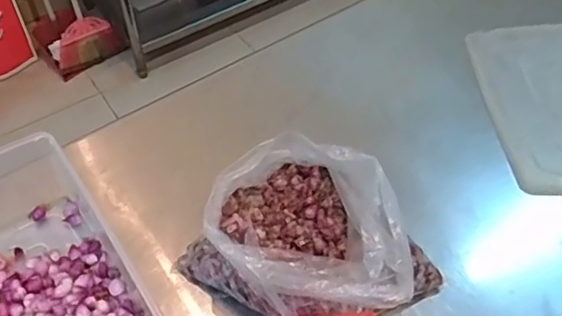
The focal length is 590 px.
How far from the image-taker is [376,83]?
0.990 meters

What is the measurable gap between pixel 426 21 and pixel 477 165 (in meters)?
0.289

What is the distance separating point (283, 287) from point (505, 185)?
387 mm

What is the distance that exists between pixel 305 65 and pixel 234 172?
0.430 metres

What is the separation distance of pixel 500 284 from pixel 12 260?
62.6 centimetres

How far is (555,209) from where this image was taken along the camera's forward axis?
0.805 m

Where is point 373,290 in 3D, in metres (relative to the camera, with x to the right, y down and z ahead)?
(0.090, 0.132, 0.594)

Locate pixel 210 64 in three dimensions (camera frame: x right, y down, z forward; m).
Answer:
(-0.263, -0.342, 2.139)

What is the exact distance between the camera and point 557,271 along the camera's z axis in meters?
0.753

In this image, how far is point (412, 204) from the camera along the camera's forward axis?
85.7 centimetres

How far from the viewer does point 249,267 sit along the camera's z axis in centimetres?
62.2

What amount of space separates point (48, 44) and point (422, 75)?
1.654m

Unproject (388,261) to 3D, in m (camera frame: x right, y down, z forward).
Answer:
(0.106, 0.105, 0.607)

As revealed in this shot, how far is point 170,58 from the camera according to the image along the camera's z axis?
6.865 feet

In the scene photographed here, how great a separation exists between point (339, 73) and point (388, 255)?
485 mm

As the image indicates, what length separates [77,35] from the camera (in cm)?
201.5

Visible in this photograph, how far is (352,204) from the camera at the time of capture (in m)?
0.664

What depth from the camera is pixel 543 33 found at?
3.327ft
